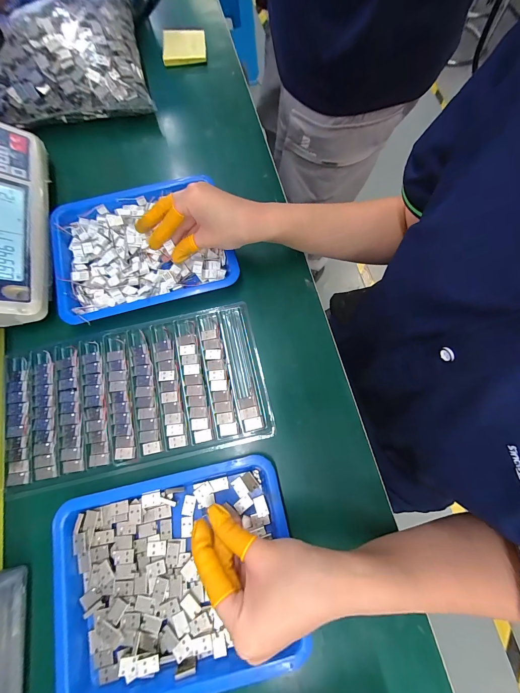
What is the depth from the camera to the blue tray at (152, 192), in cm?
36.4
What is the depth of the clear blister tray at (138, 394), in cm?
32.6
